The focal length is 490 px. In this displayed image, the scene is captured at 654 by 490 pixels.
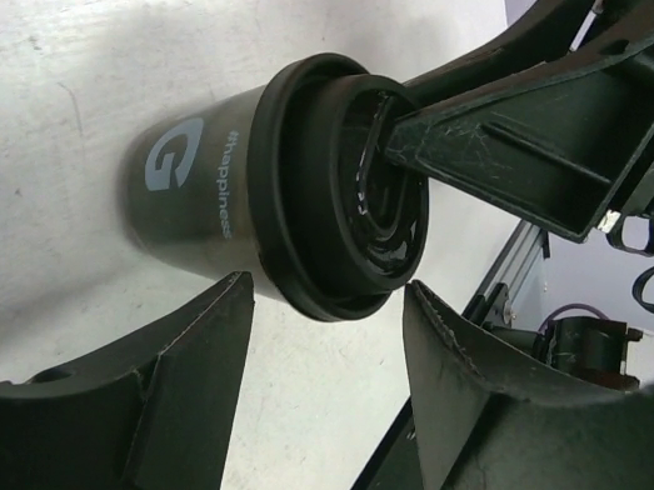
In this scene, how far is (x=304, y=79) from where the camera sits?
0.476 ft

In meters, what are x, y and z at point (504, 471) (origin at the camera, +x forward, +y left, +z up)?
(0.056, -0.020, -0.026)

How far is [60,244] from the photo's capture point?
18.5 cm

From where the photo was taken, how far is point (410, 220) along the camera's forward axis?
0.580 ft

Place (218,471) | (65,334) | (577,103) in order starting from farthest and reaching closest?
(65,334) → (577,103) → (218,471)

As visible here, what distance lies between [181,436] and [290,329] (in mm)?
203

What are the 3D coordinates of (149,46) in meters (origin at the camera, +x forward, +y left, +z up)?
(0.210, 0.076, 0.085)

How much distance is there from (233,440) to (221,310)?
0.555ft

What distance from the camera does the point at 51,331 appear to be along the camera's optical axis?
18.4cm

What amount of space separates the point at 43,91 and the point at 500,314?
0.533 meters

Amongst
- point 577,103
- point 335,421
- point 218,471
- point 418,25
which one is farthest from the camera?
point 418,25

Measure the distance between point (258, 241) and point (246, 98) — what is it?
50 mm

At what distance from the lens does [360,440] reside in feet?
1.174

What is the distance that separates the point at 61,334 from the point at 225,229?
88mm

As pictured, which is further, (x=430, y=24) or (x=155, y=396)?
(x=430, y=24)

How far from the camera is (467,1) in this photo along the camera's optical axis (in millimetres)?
487

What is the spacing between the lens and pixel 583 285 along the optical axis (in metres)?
0.764

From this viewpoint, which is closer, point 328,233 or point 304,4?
point 328,233

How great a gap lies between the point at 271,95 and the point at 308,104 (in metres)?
0.011

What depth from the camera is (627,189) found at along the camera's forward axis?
0.175m

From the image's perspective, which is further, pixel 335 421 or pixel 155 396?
pixel 335 421

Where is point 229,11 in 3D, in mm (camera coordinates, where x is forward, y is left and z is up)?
(244, 49, 117)

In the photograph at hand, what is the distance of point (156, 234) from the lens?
0.612ft
